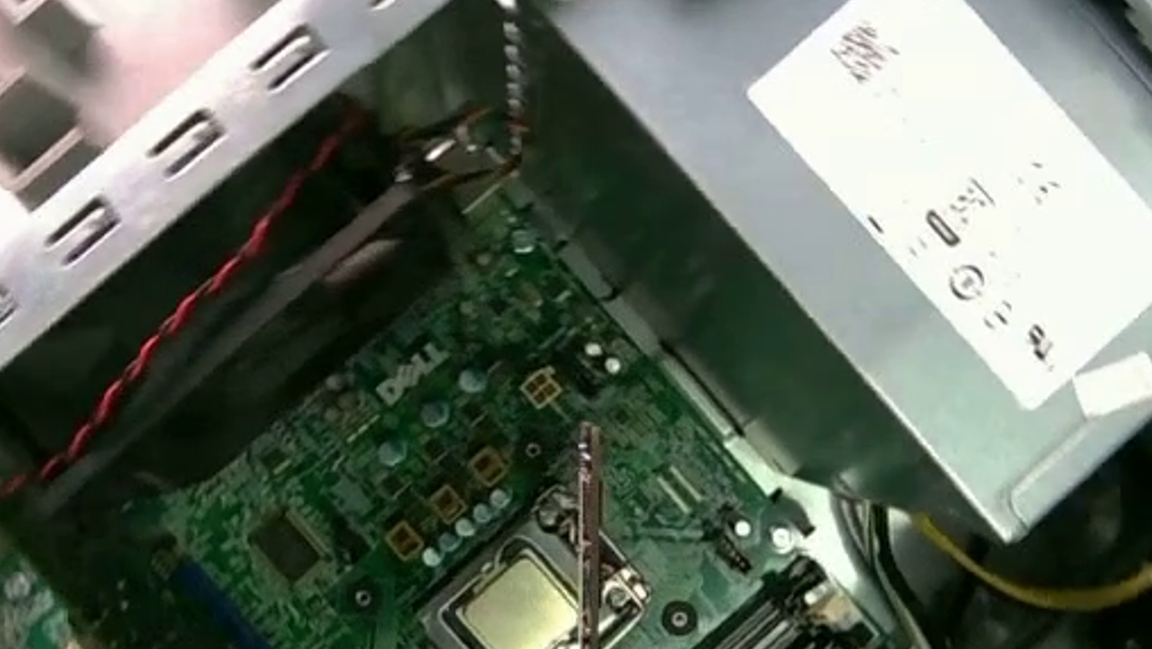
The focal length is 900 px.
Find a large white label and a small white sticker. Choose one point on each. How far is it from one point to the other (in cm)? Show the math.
Large white label: pixel (971, 184), depth ~ 16.5 cm
Small white sticker: pixel (1119, 389), depth ~ 16.4 cm
Gap across the image ~ 4.6 cm
Depth gap = 16.5 - 16.4 = 0.1 cm
Distance = sqrt(gap across the image**2 + depth gap**2) = sqrt(4.6**2 + 0.1**2) = 4.6 cm
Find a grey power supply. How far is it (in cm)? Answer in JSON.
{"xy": [790, 243], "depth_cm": 16.4}
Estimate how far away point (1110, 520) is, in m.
0.316
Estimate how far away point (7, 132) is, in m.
0.282
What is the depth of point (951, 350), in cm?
16.4
